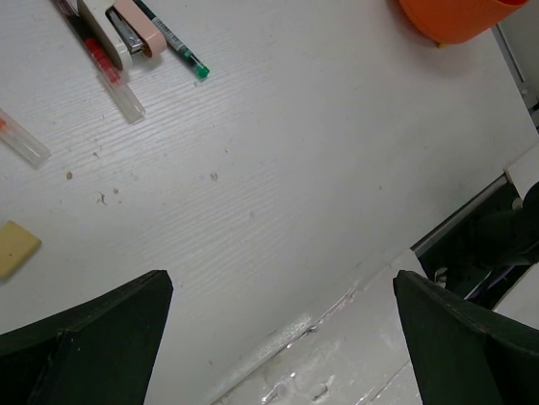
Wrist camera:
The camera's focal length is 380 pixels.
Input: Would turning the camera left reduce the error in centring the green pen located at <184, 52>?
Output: yes
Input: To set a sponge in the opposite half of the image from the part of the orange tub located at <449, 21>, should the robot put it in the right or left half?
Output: left
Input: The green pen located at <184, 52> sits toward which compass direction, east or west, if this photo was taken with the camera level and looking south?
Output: east
